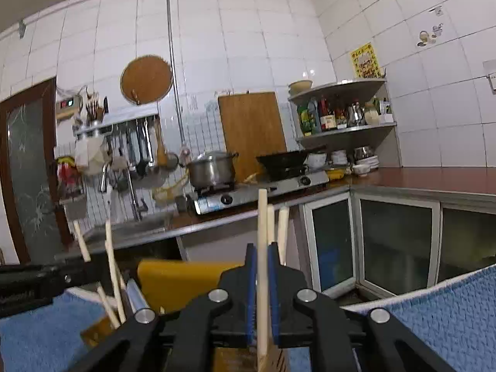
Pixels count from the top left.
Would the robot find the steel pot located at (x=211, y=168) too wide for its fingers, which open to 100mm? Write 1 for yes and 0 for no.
1
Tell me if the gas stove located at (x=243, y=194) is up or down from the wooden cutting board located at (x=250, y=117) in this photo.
down
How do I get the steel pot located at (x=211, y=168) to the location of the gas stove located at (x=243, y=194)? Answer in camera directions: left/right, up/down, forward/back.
right: 164mm, down: 126mm, back: 58mm
